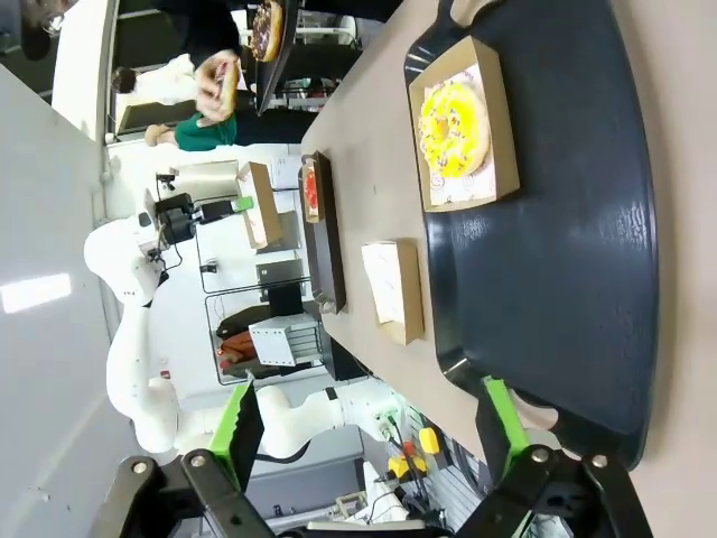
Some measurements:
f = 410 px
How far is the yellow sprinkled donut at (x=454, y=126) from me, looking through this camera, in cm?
Approx. 34.2 centimeters.
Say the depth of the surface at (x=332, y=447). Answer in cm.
Approx. 451.9 centimeters.
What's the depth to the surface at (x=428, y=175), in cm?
Approx. 41.6 centimeters.
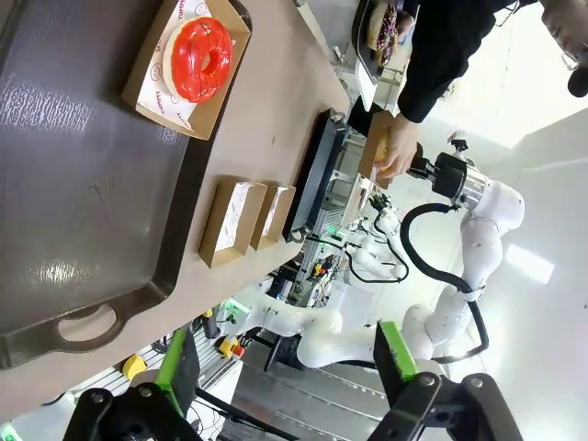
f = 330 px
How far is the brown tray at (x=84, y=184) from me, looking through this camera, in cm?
Approx. 25.7 centimeters.
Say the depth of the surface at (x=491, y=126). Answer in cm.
Approx. 400.5 centimeters.
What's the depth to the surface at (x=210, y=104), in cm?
Approx. 35.5 centimeters.
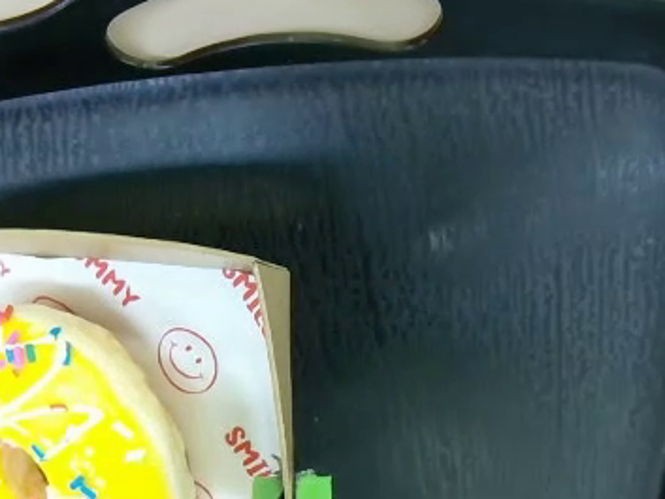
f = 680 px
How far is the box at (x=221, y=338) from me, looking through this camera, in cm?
Approx. 15.3 centimeters.
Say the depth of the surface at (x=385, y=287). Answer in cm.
Approx. 19.6 centimeters.
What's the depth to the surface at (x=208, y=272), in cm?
Approx. 15.5 centimeters.
